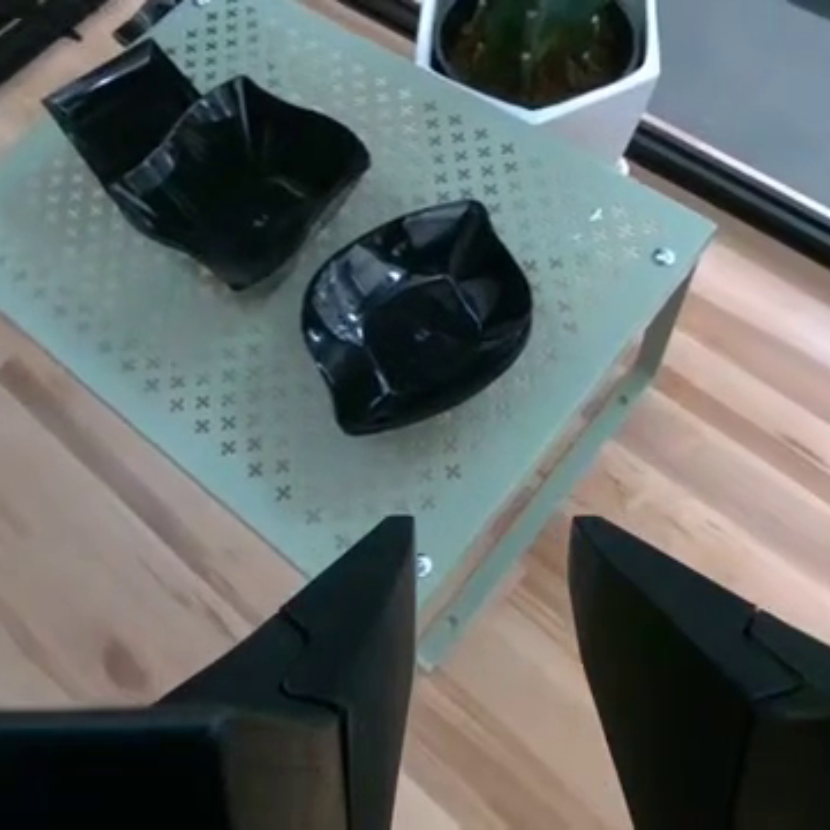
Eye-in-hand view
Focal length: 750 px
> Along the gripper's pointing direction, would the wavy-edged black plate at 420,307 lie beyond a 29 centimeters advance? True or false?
False
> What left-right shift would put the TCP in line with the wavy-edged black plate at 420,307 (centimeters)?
Left by 1.5 centimeters
